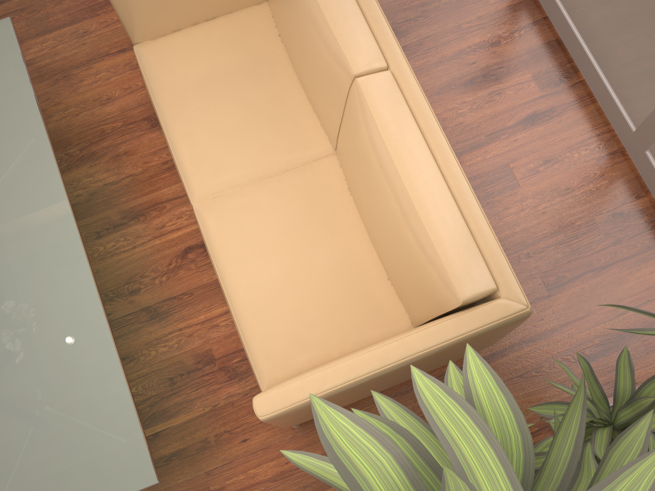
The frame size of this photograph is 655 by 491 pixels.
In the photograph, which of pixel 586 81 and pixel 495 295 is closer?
pixel 495 295

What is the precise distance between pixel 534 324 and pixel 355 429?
213 cm

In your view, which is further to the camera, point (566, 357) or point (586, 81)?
point (586, 81)

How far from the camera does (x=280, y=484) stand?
7.70 ft

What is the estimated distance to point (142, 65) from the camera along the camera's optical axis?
2522 mm

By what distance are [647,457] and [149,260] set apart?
240 cm

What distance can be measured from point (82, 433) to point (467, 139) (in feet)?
6.60

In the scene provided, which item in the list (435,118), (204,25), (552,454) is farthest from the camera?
(204,25)

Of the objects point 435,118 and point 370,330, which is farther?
point 370,330

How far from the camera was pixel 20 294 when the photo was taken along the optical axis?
2.06 metres

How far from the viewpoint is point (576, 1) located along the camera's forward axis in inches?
108

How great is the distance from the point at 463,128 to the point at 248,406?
157cm

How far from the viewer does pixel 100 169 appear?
283 cm

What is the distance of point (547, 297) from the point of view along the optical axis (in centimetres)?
256

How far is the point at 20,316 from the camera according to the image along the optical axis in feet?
6.67

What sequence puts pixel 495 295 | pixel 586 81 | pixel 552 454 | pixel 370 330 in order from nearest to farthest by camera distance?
pixel 552 454
pixel 495 295
pixel 370 330
pixel 586 81

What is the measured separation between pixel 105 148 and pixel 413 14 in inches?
63.0

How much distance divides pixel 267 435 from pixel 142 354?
2.09ft

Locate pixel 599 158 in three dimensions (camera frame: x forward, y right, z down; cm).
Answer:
(276, 122, -38)

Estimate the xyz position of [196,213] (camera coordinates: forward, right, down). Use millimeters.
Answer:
(2313, -499, -122)

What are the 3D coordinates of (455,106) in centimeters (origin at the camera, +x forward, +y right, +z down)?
(287, 59, -64)

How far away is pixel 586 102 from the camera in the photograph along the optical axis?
2.85 m

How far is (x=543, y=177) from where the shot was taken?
8.99 feet
